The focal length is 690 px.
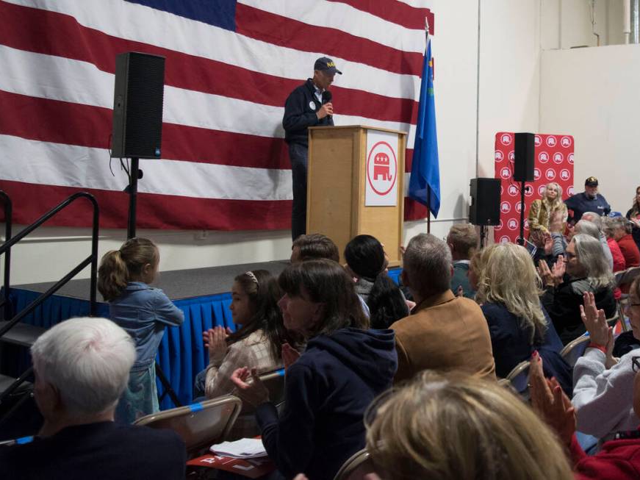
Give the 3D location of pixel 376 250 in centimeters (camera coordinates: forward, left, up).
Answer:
(327, -27, -5)

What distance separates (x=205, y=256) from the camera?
5.60 m

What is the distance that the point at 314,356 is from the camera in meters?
1.78

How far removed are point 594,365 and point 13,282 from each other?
3472 mm

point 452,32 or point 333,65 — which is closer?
point 333,65

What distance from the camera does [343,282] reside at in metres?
2.04

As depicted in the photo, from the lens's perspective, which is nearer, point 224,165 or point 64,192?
point 64,192

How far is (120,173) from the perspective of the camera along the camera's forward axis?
4.80m

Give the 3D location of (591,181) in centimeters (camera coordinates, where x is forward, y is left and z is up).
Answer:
(929, -364, 78)

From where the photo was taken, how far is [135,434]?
1379mm

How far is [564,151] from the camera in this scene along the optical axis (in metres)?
9.96

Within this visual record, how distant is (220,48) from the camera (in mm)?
5523

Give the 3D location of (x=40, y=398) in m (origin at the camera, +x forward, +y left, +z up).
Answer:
(1.41, 0.57, -0.32)

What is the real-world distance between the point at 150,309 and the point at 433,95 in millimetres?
5443

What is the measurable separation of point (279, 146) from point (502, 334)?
3.64m

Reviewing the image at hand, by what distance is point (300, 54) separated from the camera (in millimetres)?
6301

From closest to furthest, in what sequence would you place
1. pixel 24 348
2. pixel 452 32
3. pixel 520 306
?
pixel 520 306, pixel 24 348, pixel 452 32

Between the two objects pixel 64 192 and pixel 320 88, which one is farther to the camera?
pixel 320 88

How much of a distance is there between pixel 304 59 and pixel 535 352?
16.1ft

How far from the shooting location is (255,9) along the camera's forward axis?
581cm

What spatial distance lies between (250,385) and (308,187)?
11.8ft

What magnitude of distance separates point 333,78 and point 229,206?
1447 mm

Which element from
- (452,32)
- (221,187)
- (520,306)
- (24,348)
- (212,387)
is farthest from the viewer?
(452,32)
